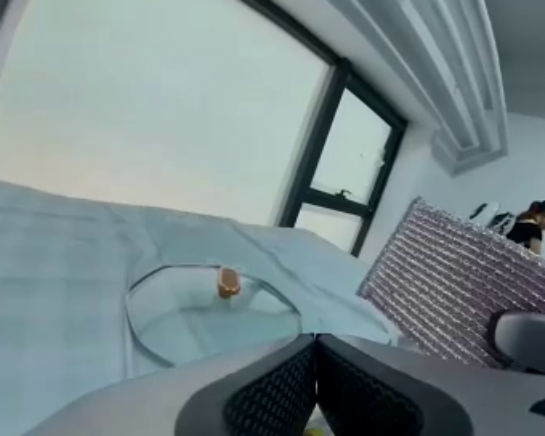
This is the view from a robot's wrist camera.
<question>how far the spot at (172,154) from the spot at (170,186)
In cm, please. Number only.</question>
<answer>15.2</answer>
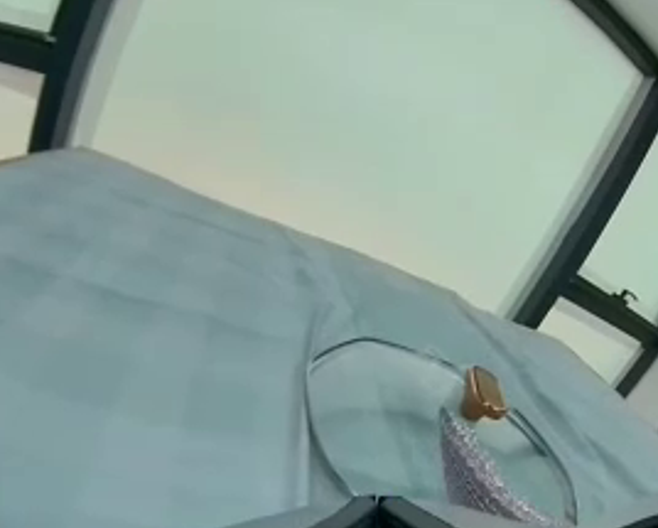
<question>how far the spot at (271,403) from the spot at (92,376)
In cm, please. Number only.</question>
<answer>13.4</answer>
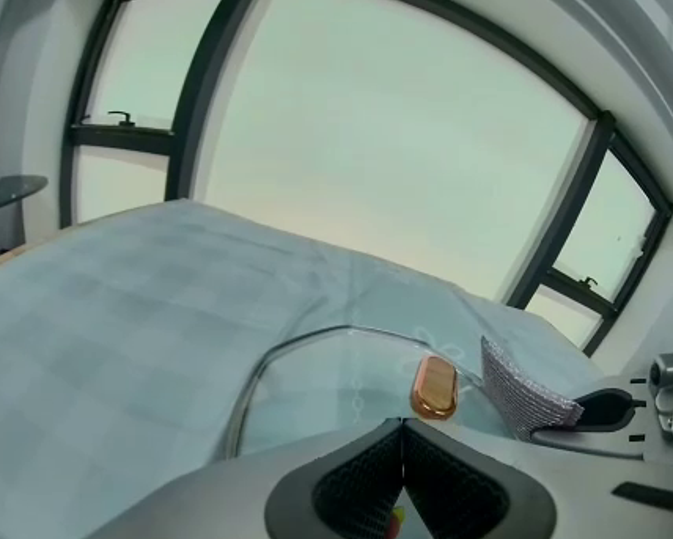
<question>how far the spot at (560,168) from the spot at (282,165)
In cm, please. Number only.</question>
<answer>123.4</answer>
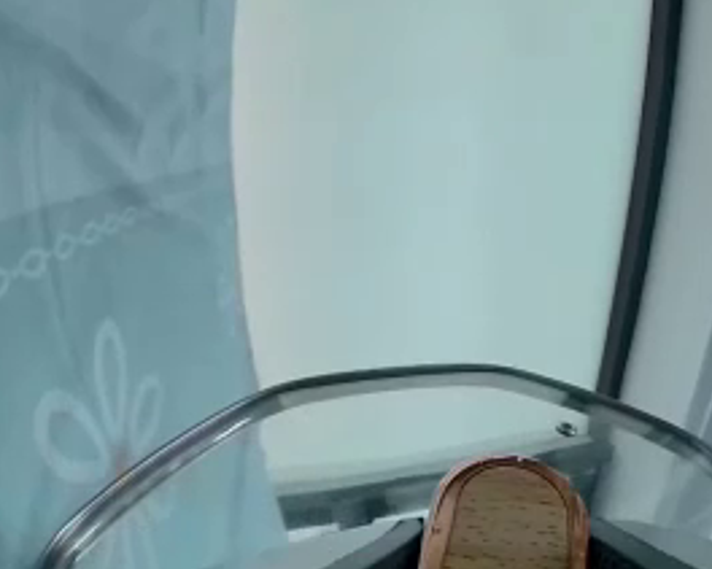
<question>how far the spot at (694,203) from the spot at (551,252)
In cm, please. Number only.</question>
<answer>41.3</answer>
